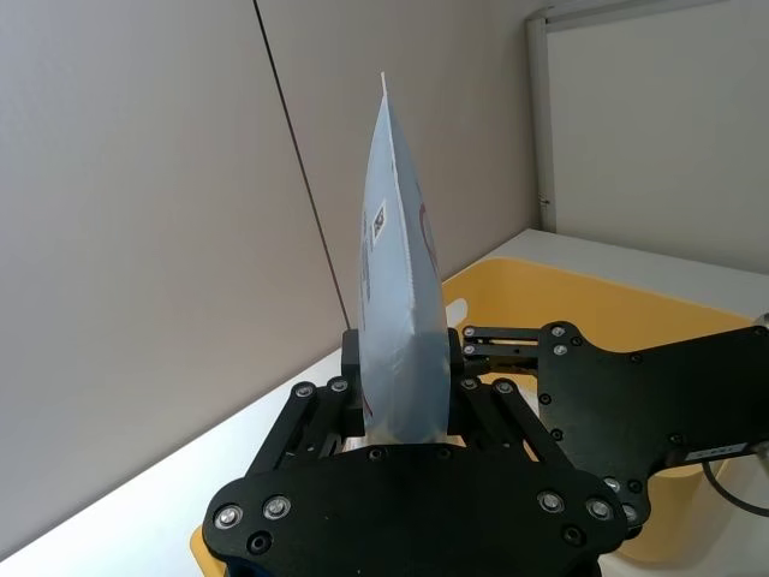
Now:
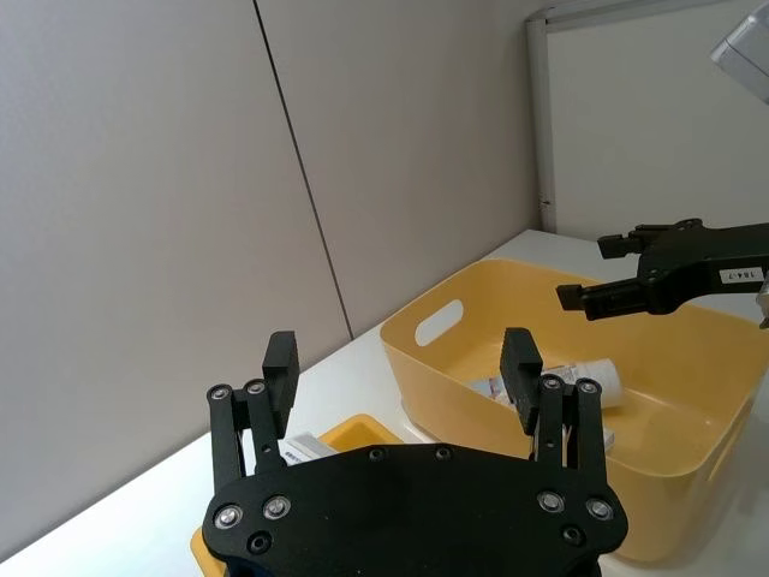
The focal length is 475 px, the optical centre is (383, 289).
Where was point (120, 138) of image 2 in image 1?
[119, 137]
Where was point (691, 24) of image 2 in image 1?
[692, 22]
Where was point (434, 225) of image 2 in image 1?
[434, 225]
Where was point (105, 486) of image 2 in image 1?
[104, 487]
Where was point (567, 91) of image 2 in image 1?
[568, 91]
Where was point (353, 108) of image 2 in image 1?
[353, 107]
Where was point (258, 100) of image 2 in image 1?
[258, 99]
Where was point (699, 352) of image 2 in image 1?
hidden
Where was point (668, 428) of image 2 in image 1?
hidden
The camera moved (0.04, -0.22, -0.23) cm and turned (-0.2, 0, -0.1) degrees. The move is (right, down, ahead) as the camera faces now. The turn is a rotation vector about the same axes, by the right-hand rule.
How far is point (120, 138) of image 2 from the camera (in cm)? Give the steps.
Match in image 1: (119, 137)
Lens distortion: small
With the camera's turn undone = (119, 137) rotated by (0.2, 0, 0.1) degrees = (119, 135)
Disparity in y = 135 − 138 = -3 px, too small to triangulate
Depth ≈ 43.4 cm
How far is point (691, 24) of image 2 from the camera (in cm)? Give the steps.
Match in image 1: (692, 22)
Lens distortion: small
With the camera's turn undone = (692, 22) rotated by (0.2, 0, 0.1) degrees = (693, 20)
Disparity in y = 20 − 24 = -4 px, too small to triangulate
Depth ≈ 58.3 cm
